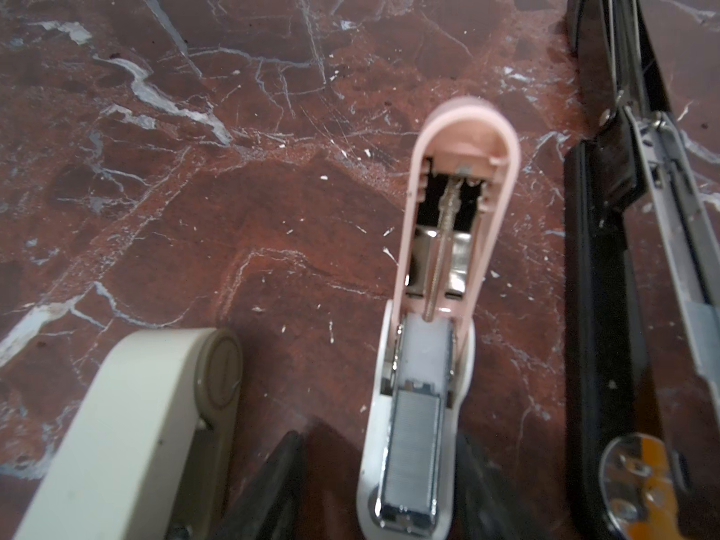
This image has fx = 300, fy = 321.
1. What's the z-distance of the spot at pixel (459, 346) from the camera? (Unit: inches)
3.5 inches from the camera.
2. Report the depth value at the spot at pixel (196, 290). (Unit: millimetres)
128 millimetres from the camera.
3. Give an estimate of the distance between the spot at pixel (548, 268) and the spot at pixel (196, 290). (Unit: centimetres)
About 14.4 centimetres, straight-line.
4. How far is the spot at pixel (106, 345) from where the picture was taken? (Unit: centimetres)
12.0 centimetres, roughly.
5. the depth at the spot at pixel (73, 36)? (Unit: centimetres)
Looks like 21.5 centimetres.
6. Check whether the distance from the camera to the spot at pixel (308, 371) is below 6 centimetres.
no
